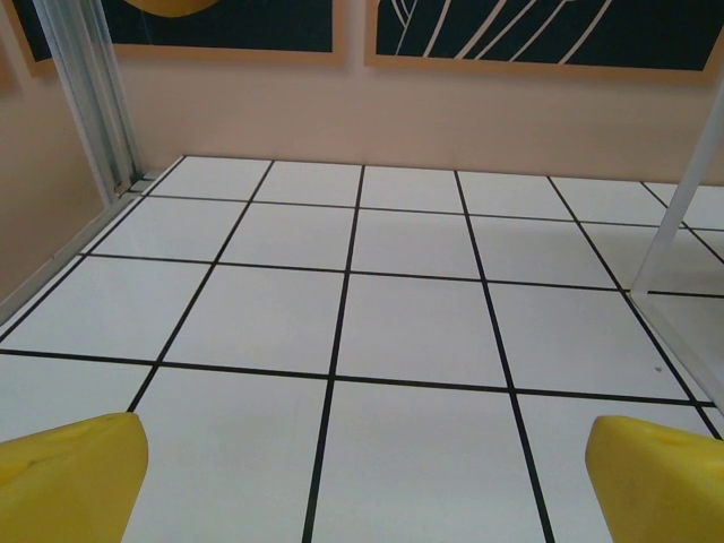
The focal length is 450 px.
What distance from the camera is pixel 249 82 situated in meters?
0.446

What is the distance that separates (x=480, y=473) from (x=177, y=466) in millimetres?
139

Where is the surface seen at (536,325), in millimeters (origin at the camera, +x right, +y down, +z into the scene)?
(114, 33, 288)

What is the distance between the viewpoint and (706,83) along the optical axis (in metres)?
0.423

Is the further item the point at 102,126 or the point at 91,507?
the point at 102,126

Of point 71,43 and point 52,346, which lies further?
point 71,43

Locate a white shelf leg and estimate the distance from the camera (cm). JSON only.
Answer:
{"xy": [679, 204], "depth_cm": 27.1}

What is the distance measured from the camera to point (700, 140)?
0.829 feet

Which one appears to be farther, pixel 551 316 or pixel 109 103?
pixel 109 103

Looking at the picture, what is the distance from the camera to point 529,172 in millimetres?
485

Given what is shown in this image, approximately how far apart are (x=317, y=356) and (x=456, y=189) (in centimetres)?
25.9

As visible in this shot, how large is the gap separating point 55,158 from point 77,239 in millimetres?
80

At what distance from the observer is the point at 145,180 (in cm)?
48.8

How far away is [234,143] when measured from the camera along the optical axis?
1.591 ft

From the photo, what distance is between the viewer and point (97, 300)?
29.4 centimetres

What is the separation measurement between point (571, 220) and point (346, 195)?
0.684 ft

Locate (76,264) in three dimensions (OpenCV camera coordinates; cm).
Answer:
(-20.8, -0.7, 32.5)

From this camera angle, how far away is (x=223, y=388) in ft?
0.787
